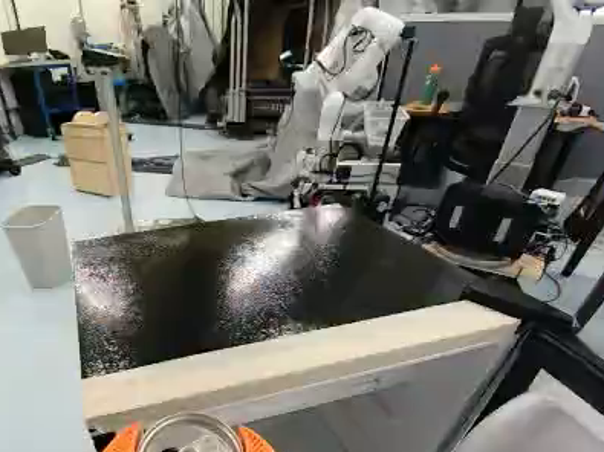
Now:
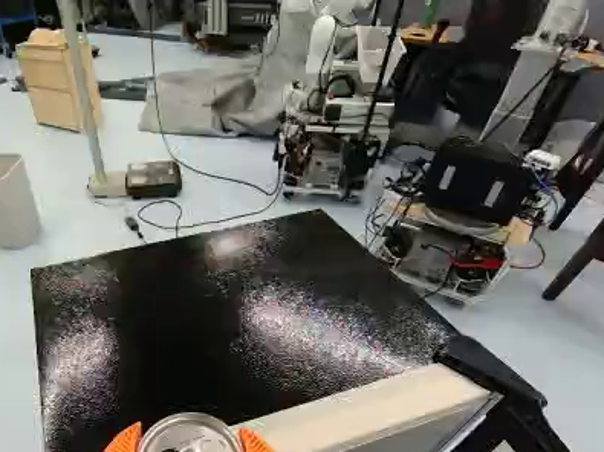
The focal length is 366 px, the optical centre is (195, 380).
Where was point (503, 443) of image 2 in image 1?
[541, 372]
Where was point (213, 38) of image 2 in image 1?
[233, 126]
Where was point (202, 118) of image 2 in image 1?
[223, 185]
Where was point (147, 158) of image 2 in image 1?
[172, 216]
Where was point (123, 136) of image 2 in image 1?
[151, 201]
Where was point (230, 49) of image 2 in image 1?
[248, 134]
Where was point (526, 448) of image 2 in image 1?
[567, 371]
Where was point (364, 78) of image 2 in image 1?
[371, 143]
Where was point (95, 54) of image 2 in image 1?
[129, 137]
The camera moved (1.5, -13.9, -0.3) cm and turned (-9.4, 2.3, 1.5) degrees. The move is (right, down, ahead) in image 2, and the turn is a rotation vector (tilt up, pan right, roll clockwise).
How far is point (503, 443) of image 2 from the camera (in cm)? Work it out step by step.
Match in image 1: (541, 372)
Lens distortion: small
Without the rotation = (541, 372) rotated by (9.4, -2.3, -1.5) degrees = (519, 304)
Shift in y = 304 - 443 = -139 px
Pixels from centre = 304 - 380 = -76 px
Depth = (focal length * move down - pixels from centre * move ahead) / shift = (366 * (-13.9) - (-76) * (-0.3)) / (-139) = (-5087.4 - 22.8) / (-139) = -5110.2 / (-139) = 36.8 cm
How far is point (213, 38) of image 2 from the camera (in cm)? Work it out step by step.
Match in image 1: (233, 126)
Lens distortion: too large to triangulate
Depth: about 470.5 cm
